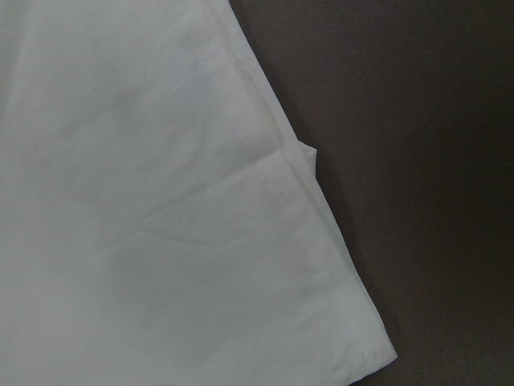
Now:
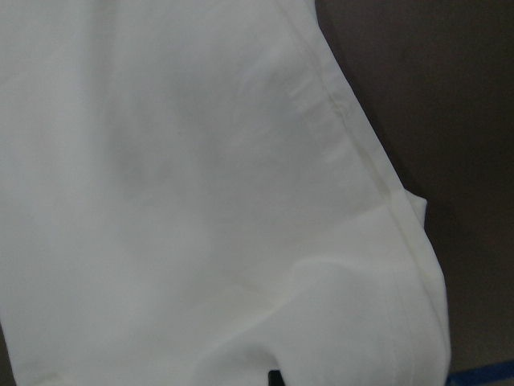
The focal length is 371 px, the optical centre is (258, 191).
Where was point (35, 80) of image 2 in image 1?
out of view
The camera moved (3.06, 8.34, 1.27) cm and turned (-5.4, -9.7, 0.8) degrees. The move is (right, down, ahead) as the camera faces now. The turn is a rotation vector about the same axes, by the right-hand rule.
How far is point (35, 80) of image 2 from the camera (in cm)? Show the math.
Same point in image 1: out of view, so can't triangulate
Depth ≈ 28.2 cm
